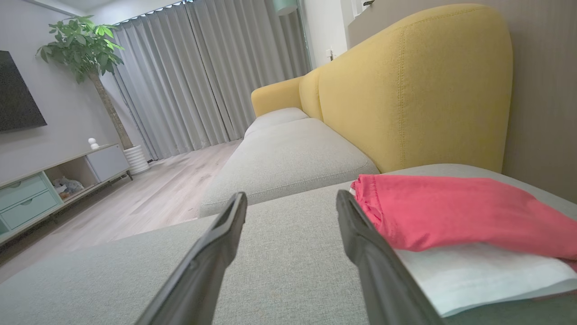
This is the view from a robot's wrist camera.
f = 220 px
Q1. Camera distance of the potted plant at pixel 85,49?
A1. 2.41 m

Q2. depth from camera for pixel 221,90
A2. 3.43 m

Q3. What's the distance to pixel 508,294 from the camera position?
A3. 0.15 m

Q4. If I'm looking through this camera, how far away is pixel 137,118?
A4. 3.52 m

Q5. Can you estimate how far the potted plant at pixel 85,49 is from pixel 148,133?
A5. 1.40 m

